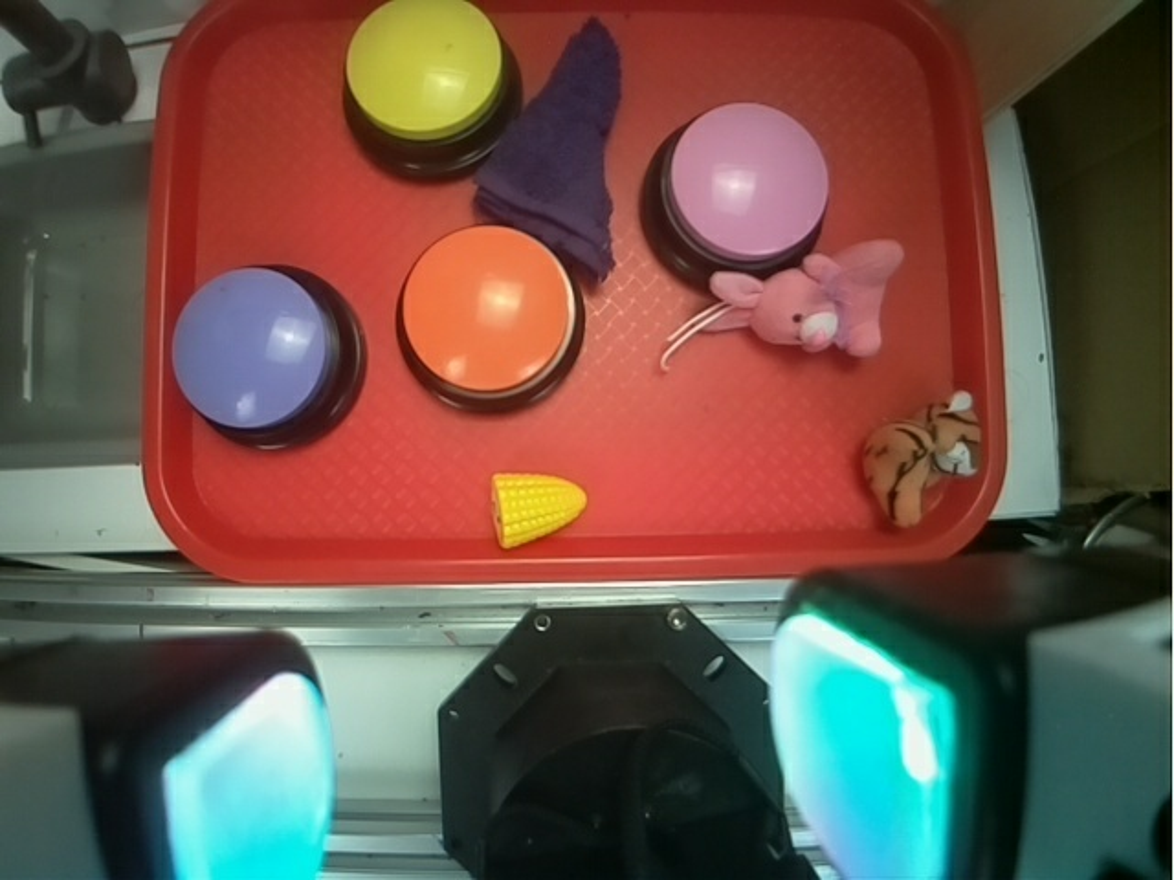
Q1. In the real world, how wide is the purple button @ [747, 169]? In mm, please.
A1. 70

